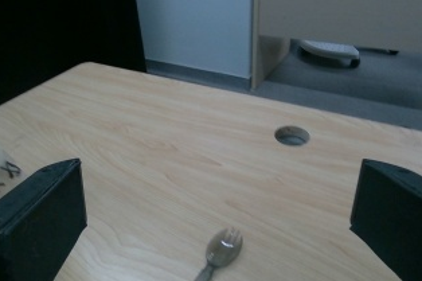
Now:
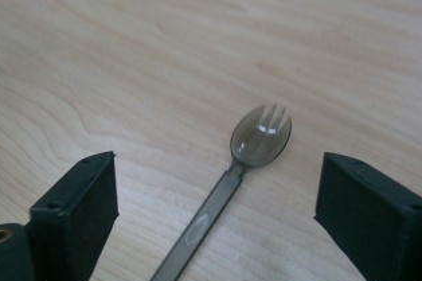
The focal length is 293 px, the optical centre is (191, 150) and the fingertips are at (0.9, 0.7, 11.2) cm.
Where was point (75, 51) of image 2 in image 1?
[115, 192]
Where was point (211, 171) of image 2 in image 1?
[194, 269]
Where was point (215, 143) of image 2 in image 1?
[198, 252]
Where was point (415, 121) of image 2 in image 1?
[319, 237]
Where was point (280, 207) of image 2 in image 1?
out of view
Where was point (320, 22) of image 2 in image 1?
[266, 173]
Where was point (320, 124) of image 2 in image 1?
[262, 240]
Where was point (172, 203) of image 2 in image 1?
out of view
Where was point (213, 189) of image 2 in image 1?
out of view
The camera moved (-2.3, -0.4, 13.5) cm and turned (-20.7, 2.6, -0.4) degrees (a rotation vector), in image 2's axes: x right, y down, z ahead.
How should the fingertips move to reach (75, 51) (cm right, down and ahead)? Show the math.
Same point in image 1: (115, 192)
Lens distortion: small
Without the rotation = (115, 192) rotated by (20.7, -2.6, 0.4) degrees = (99, 84)
Disparity in y = 84 - 51 = 33 px
Pixels from centre = 84 - 150 = -66 px
Depth = (focal length * move down - pixels from centre * move ahead) / disparity = (293 * (-0.4) - (-66) * 13.5) / 33 = (-117.2 - (-891)) / 33 = 773.8 / 33 = 23.4 cm
Right of the camera = (x - centre x) * depth / focal length = (75 - 191) * 23.4 / 293 = -9.3 cm
Down from the camera = (y - centre y) * depth / focal length = (51 - 150) * 23.4 / 293 = -7.9 cm
Offset = (right, down, depth) - fingertips = (-9.3, -7.9, 23.4) - (0.9, 0.7, 11.2) = (-10.2, -8.6, 12.2) cm
Between the fingers? no
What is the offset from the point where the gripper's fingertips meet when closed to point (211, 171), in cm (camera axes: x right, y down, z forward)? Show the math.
Same point in image 1: (194, 269)
Lens distortion: small
Without the rotation = (194, 269) rotated by (20.7, -2.6, 0.4) degrees = (180, 157)
Disparity in x = 180 - 211 = -31 px
Pixels from centre = 180 - 191 = -11 px
Depth = (focal length * move right - pixels from centre * move ahead) / disparity = (293 * (-2.3) - (-11) * 13.5) / (-31) = (-673.9 - (-148.5)) / (-31) = -525.4 / (-31) = 16.9 cm
Right of the camera = (x - centre x) * depth / focal length = (211 - 191) * 16.9 / 293 = 1.2 cm
Down from the camera = (y - centre y) * depth / focal length = (171 - 150) * 16.9 / 293 = 1.2 cm
Offset = (right, down, depth) - fingertips = (1.2, 1.2, 16.9) - (0.9, 0.7, 11.2) = (0.3, 0.5, 5.7) cm
Between the fingers? no
